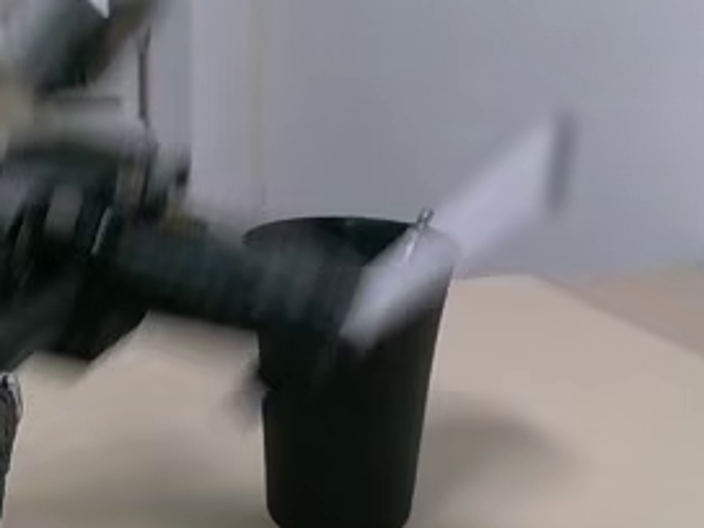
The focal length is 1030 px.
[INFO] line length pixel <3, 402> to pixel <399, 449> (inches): 11.8
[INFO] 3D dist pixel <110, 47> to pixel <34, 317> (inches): 2.8
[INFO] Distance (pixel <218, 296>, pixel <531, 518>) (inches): 8.1
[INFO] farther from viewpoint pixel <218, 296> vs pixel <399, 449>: pixel <399, 449>
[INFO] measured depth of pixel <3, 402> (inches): 3.8
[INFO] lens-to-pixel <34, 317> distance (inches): 10.1
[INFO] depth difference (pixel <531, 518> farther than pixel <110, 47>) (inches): 5.9
